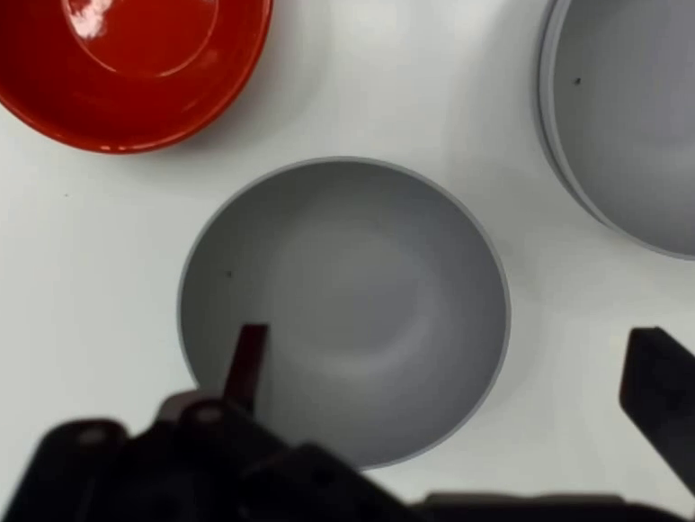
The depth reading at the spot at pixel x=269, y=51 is 371 mm.
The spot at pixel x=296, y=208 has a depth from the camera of 377 mm.
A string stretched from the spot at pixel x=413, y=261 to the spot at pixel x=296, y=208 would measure 77 mm.
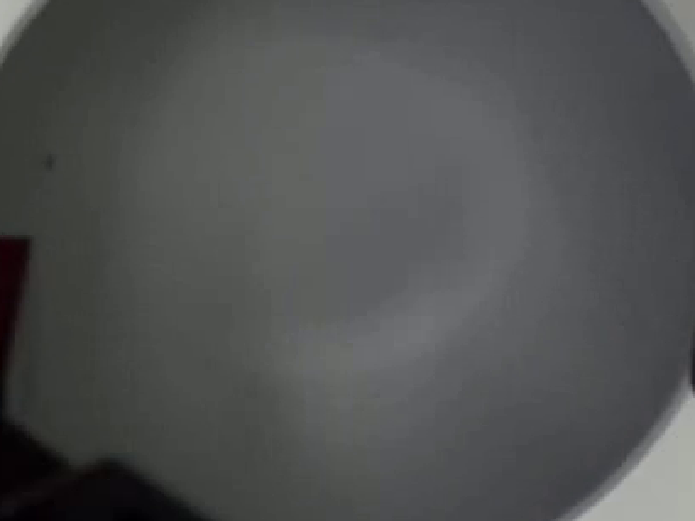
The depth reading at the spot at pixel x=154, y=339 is 338 mm.
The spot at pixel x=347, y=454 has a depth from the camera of 344 mm.
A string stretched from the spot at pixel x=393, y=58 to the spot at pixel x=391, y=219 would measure 44 mm.
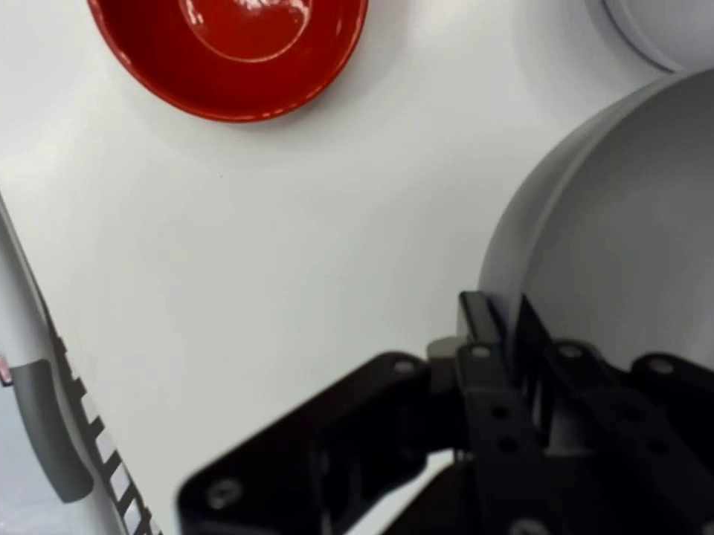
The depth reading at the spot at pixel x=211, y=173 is 404 mm.
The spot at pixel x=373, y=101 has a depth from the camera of 388 mm.
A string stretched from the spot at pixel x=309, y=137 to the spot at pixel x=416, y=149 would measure 78 mm.
